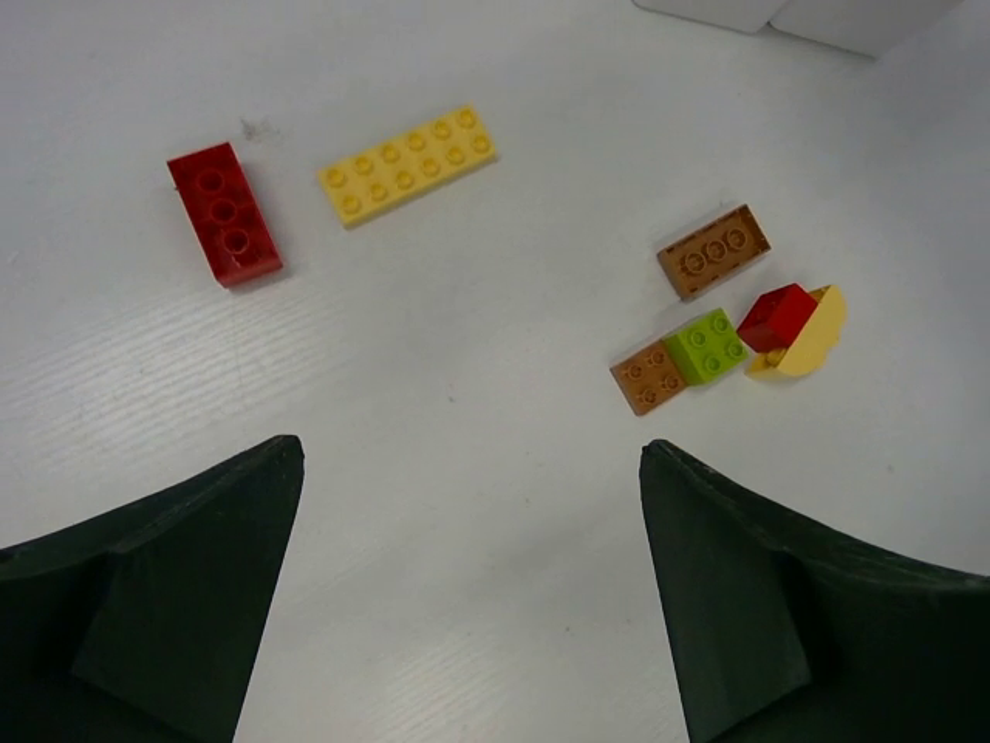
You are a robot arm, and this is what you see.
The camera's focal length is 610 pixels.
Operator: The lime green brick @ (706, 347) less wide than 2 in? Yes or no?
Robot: Yes.
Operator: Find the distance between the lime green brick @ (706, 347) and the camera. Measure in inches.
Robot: Approximately 12.8 in.
